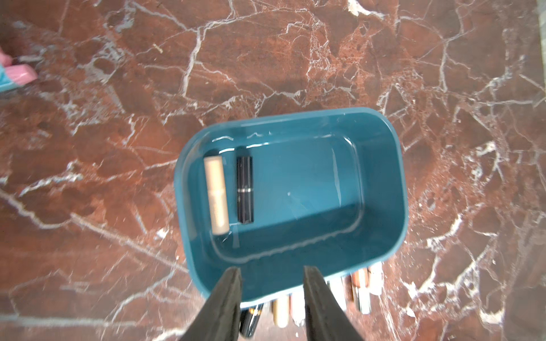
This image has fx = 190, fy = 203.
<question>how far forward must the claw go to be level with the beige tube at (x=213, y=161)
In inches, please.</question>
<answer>5.3 inches</answer>
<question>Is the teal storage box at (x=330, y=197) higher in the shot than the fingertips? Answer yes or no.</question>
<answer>yes</answer>
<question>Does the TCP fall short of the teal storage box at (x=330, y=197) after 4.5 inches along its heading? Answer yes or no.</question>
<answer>yes</answer>
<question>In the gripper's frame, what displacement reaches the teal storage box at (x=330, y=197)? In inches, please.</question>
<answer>right: 3.3 inches, down: 2.7 inches and forward: 6.5 inches</answer>
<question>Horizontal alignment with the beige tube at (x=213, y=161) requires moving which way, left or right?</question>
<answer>left</answer>
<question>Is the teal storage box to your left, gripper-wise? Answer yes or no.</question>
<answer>no</answer>
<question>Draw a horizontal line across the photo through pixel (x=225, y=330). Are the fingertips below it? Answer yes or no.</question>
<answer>no</answer>
